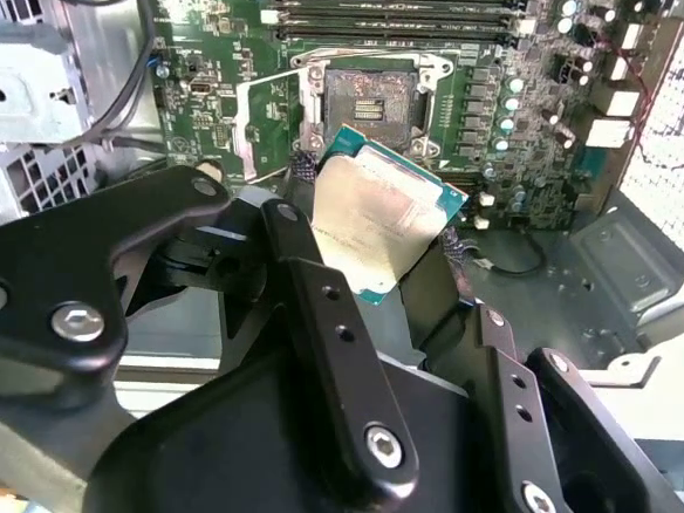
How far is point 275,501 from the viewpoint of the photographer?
0.184 ft

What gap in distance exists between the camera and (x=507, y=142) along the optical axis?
0.320m

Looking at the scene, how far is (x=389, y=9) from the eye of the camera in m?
0.272

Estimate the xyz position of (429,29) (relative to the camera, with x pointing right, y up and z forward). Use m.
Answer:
(0.053, 0.137, 0.279)

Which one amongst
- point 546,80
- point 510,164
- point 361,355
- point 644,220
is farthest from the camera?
point 510,164

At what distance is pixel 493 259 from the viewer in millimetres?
335

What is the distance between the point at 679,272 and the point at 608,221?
0.214 feet

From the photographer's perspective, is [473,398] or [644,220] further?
[644,220]

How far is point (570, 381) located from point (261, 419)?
7.7 cm

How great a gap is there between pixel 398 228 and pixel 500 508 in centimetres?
9.3

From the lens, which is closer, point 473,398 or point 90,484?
point 90,484

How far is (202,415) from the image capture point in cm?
6.1

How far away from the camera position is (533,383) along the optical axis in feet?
0.315

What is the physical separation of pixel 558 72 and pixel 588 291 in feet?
0.455

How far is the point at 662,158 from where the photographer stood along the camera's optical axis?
262mm

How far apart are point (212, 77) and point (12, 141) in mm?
121

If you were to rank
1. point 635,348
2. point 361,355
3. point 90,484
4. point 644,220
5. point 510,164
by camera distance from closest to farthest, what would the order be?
point 90,484
point 361,355
point 635,348
point 644,220
point 510,164

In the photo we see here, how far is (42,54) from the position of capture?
0.698 feet

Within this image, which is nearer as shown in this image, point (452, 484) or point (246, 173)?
point (452, 484)

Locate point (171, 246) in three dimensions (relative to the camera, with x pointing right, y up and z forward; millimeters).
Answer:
(-36, 2, 98)

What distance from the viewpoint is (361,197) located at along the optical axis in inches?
5.53

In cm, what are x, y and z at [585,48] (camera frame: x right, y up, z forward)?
(14.9, 12.7, 28.3)
